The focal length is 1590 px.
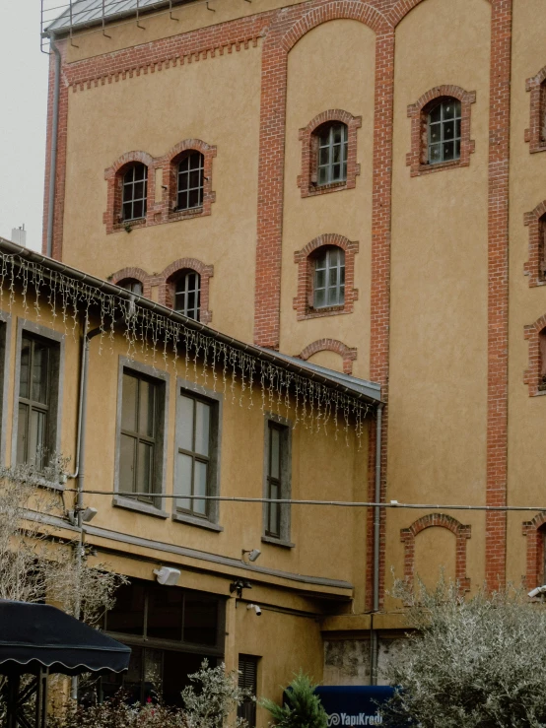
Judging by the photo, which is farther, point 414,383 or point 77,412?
point 414,383

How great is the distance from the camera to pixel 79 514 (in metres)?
22.3

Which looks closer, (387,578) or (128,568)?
(128,568)

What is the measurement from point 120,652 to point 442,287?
15.8 m

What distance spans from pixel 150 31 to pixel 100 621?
643 inches

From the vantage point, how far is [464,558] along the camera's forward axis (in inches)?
1130

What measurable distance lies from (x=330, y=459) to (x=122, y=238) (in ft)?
27.2

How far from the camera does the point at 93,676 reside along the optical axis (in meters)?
23.0

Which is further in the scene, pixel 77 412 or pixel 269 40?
pixel 269 40

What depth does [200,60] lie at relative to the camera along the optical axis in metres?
34.5

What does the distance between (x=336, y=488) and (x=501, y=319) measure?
14.2 ft

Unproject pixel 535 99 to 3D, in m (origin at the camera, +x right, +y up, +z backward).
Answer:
(4.94, 4.96, -29.86)

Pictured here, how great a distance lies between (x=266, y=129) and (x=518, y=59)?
5.67m

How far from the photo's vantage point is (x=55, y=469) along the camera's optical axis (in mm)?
21859

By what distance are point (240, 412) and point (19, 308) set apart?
5666mm

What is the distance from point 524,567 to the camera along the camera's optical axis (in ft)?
92.1

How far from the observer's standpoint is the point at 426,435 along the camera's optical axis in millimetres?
29531

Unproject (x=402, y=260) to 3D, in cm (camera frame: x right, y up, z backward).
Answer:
(250, 200, -3066)

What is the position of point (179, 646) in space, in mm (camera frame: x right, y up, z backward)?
(-1476, -4483, -25188)

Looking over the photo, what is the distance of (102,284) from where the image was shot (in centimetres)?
2209

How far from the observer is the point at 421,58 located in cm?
3142
